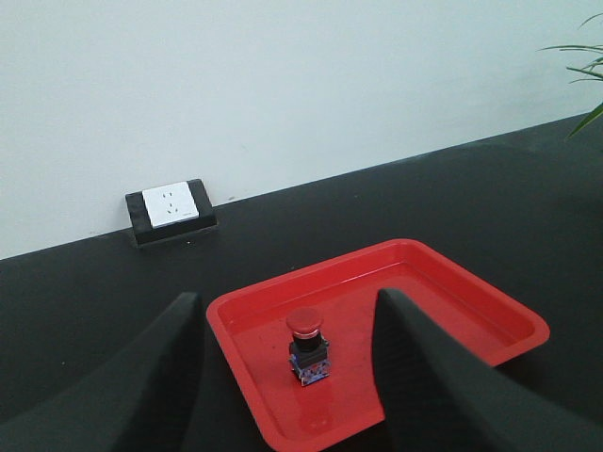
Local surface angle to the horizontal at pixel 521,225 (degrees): 0
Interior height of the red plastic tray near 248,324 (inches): 1.3
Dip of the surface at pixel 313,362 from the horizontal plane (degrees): 88
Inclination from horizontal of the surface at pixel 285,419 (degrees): 3
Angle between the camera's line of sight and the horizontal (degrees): 27
